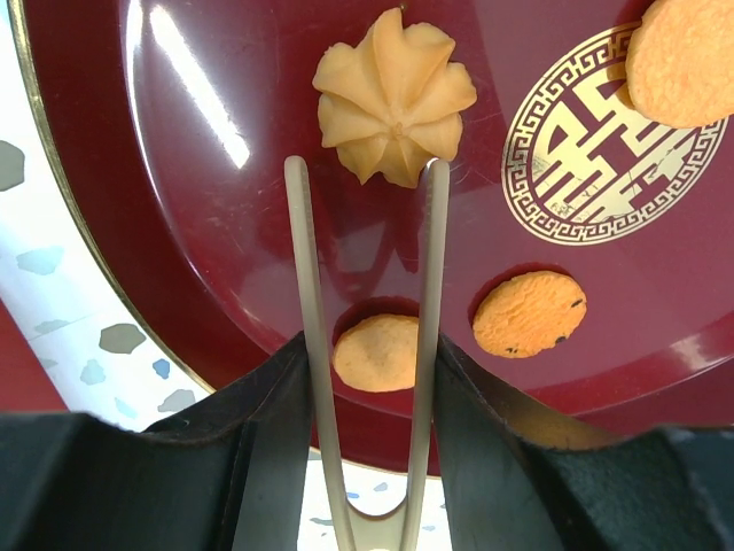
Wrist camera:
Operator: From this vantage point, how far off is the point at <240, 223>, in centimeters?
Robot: About 14.2 centimeters
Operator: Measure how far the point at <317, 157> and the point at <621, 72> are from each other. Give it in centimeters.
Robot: About 8.8 centimeters
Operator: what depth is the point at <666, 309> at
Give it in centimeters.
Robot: About 18.6 centimeters
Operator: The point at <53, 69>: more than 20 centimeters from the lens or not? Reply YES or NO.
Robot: NO
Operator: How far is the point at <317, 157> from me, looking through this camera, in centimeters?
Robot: About 13.2 centimeters
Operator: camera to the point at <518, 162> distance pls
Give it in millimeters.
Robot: About 138 millimeters
